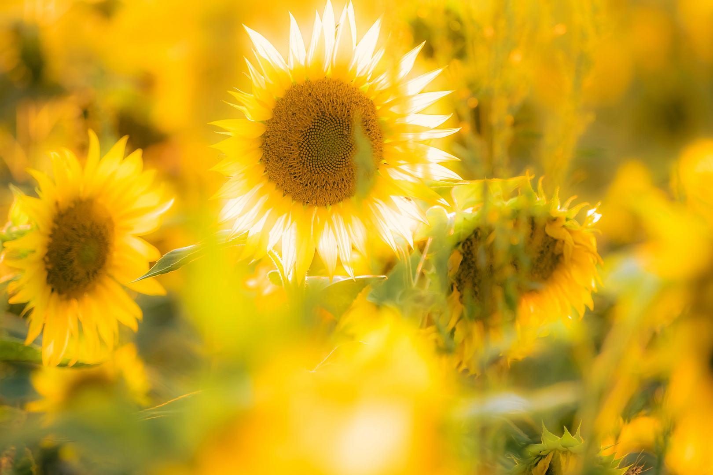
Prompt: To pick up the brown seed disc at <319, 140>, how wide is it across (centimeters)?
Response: Close to 9.7 cm.

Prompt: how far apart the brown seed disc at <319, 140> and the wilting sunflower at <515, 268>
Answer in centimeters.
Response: Just about 18.4 cm.

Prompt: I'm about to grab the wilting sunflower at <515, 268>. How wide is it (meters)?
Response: Best guess: 0.153 m.

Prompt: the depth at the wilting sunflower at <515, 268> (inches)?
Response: Looks like 19.5 in.

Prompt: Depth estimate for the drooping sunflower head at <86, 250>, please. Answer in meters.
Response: Maybe 0.537 m.

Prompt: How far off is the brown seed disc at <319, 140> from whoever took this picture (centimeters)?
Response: About 47.1 cm from the camera.

